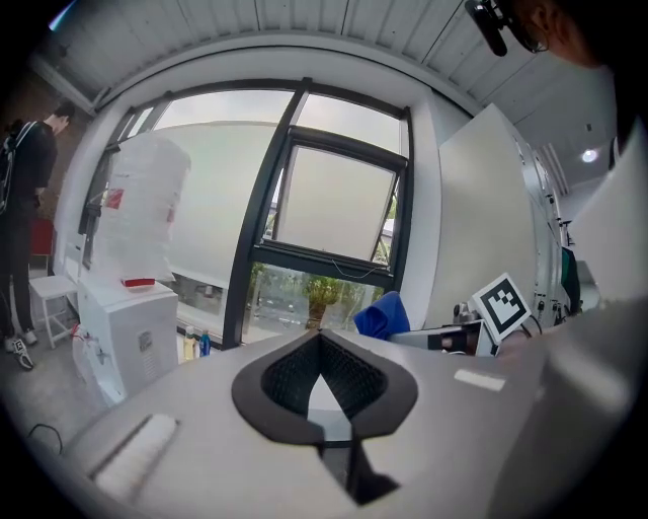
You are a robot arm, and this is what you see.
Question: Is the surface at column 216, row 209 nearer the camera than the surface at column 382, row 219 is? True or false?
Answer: True

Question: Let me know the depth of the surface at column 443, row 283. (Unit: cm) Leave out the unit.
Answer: 55.6

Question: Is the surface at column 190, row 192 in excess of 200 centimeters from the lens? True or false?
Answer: False

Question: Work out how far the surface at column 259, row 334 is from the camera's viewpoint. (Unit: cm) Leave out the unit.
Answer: 97.7

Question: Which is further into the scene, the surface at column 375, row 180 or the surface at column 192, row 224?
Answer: surface at column 375, row 180

